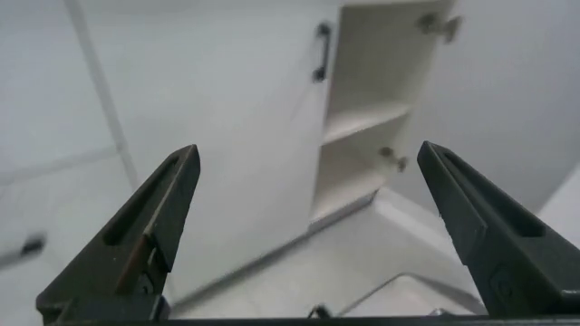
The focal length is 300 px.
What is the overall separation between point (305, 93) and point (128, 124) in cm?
31.0

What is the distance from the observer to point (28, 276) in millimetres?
436

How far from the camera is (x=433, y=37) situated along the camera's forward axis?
75.8 centimetres

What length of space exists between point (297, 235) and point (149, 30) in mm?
643

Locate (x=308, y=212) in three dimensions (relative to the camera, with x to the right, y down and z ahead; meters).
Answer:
(0.058, 0.125, 0.816)

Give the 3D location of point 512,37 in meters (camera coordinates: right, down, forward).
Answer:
(0.495, -0.284, 0.644)

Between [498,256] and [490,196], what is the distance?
2.0 centimetres

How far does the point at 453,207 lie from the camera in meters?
0.10

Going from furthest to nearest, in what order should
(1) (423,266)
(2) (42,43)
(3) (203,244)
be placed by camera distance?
(1) (423,266) → (3) (203,244) → (2) (42,43)

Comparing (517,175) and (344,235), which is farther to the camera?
(344,235)

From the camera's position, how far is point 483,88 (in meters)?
0.72

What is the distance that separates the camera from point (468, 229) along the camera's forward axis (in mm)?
91

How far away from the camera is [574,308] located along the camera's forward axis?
62 mm

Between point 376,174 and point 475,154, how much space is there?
1.109ft

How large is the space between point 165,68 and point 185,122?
88 millimetres

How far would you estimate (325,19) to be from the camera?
19.63 inches

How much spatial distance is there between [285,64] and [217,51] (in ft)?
0.42

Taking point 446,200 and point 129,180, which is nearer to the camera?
point 446,200

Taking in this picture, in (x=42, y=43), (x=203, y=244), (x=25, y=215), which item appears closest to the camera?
(x=42, y=43)

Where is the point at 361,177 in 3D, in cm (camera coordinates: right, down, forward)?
(26.4, 4.0, 106.6)

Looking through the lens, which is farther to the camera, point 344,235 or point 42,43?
point 344,235

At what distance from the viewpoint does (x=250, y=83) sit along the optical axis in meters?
0.48

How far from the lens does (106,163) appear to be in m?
0.41
